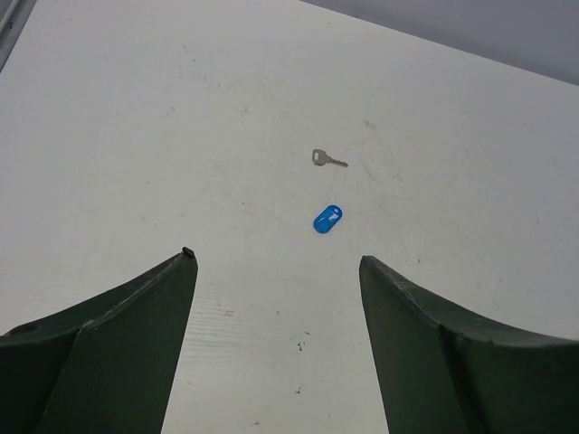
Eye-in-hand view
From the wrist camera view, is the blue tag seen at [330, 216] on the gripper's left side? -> No
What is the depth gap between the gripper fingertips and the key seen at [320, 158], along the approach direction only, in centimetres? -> 30cm
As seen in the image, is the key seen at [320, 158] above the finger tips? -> Yes
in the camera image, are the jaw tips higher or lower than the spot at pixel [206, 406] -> Higher
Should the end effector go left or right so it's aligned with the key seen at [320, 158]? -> Right
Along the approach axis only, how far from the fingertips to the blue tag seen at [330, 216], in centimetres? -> 21cm
